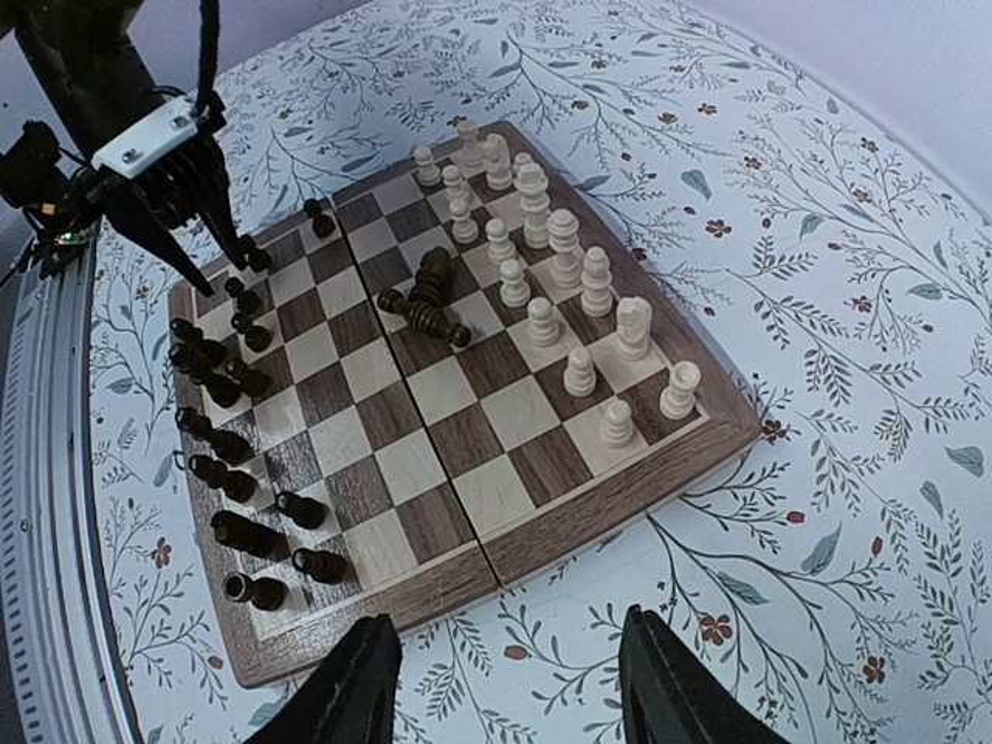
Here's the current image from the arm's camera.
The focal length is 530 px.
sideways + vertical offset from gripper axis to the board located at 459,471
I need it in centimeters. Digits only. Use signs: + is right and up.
-1.9, -5.9
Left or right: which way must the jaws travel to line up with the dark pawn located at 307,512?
left
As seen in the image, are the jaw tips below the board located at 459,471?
yes
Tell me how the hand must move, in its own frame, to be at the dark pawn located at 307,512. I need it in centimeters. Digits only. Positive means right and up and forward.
-9.0, -7.2, 11.8
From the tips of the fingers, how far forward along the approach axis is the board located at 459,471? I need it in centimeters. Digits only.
13.7
